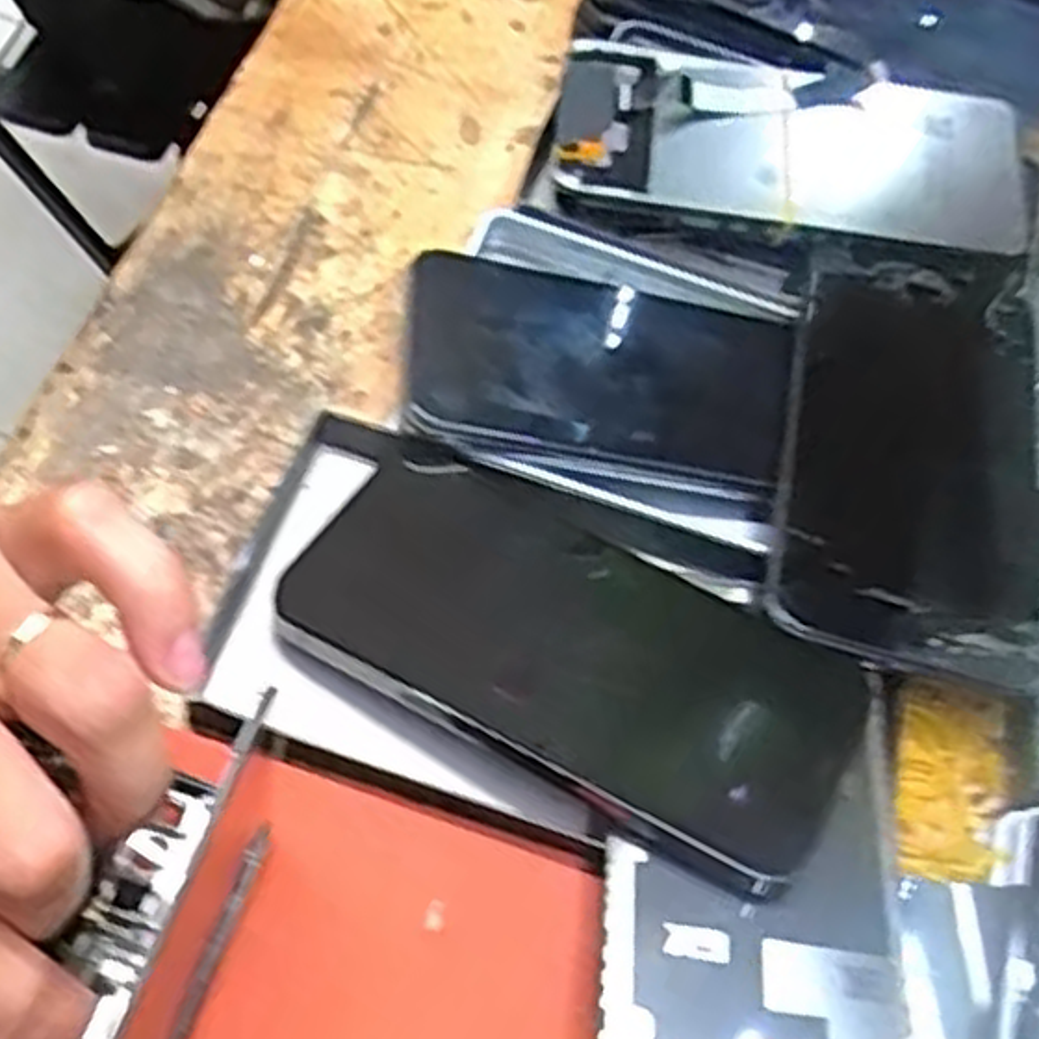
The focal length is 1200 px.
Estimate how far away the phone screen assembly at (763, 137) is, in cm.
41.3
